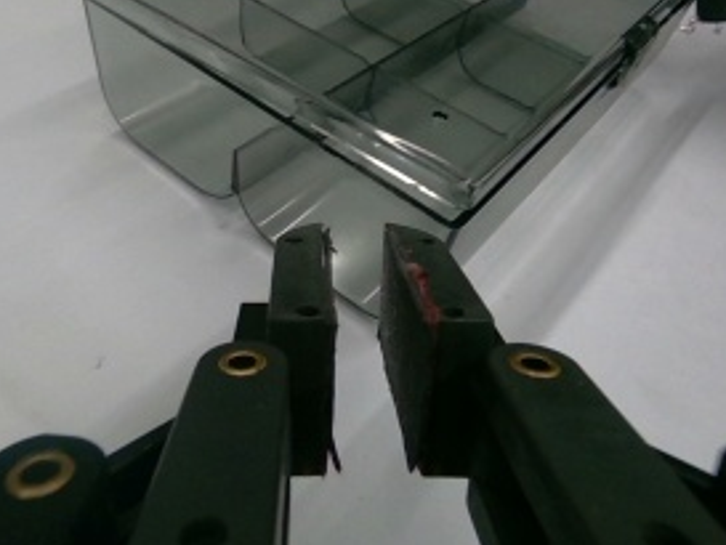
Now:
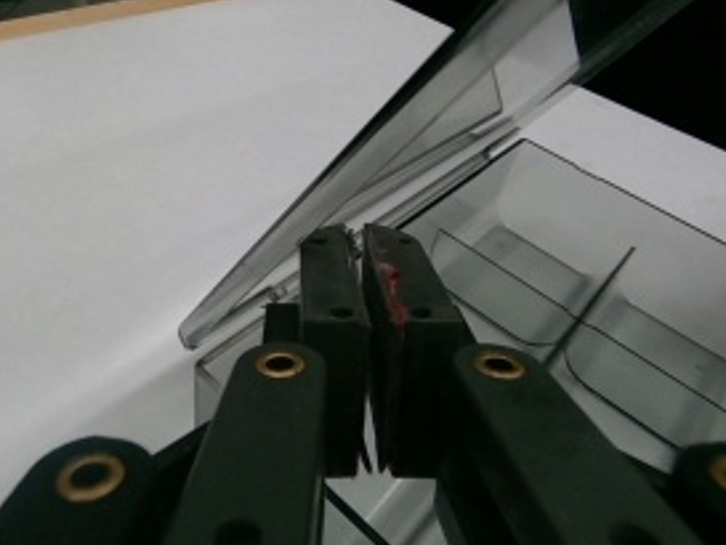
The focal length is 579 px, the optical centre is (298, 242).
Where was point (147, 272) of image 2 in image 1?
hidden
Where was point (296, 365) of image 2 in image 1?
on the gripper
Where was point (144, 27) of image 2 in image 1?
out of view
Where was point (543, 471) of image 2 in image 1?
on the gripper
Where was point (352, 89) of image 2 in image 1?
out of view
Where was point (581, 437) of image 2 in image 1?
on the gripper
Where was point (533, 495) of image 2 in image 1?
on the gripper
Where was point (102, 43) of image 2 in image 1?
out of view
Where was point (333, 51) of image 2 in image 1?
out of view
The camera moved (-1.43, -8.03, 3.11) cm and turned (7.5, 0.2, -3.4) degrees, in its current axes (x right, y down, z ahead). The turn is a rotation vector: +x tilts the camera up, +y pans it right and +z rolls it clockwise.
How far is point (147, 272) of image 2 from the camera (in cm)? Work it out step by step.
Match in image 1: hidden, so can't triangulate
Estimated depth ≈ 22.0 cm
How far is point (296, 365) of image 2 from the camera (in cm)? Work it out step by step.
Match in image 1: it moves with the camera, so can't triangulate
Estimated depth ≈ 7.0 cm
